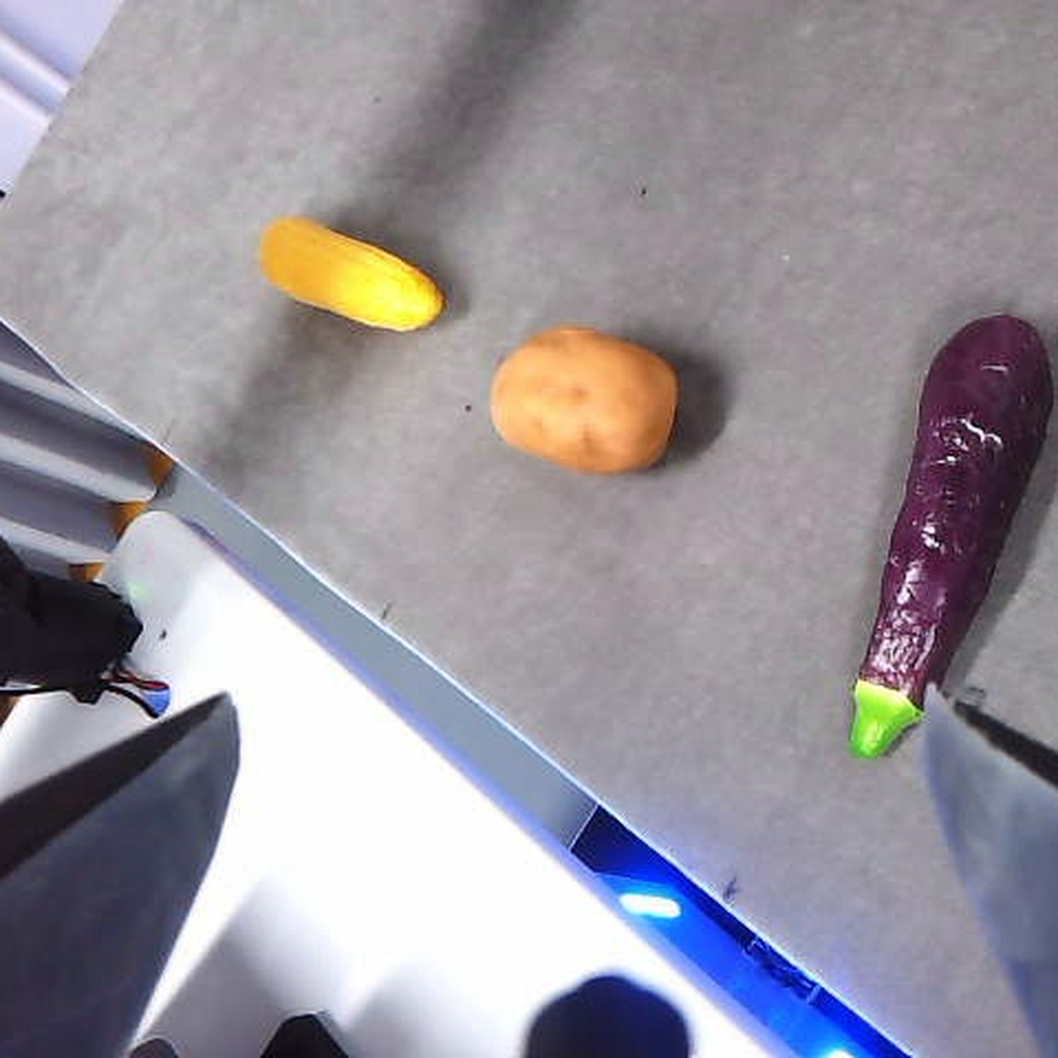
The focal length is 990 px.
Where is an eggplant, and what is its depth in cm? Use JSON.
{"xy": [957, 519], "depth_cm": 35.0}
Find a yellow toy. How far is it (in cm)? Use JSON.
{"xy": [349, 274], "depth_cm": 52.8}
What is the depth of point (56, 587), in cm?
53.4
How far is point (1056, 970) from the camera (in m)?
0.104
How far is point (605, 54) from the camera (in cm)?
53.3
